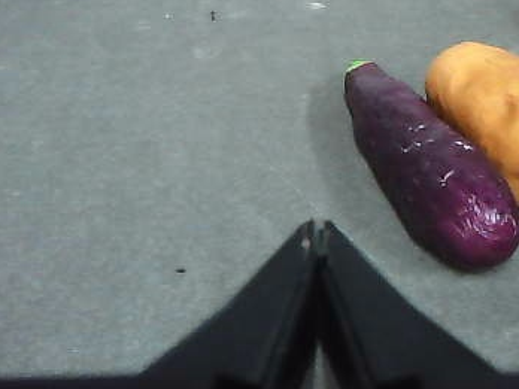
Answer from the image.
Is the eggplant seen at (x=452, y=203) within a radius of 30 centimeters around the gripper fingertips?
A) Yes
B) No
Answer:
A)
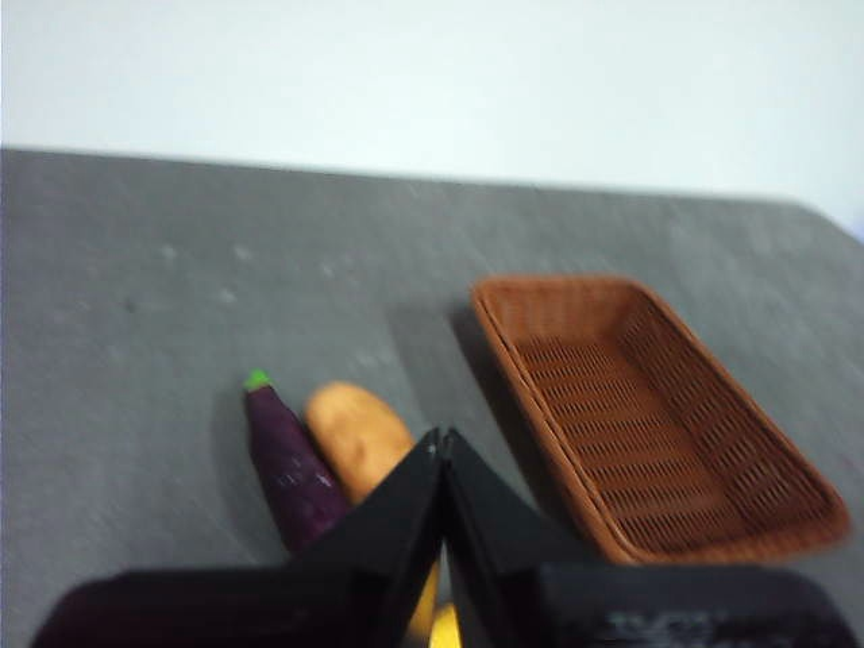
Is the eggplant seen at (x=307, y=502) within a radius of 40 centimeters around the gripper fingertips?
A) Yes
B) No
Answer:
A)
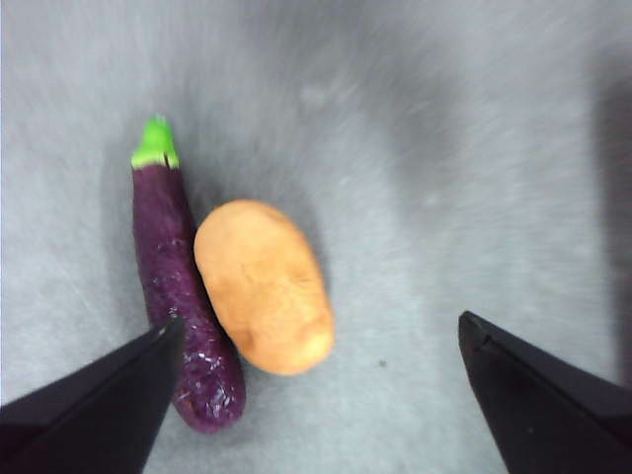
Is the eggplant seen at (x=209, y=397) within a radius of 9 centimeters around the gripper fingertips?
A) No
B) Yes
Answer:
A)
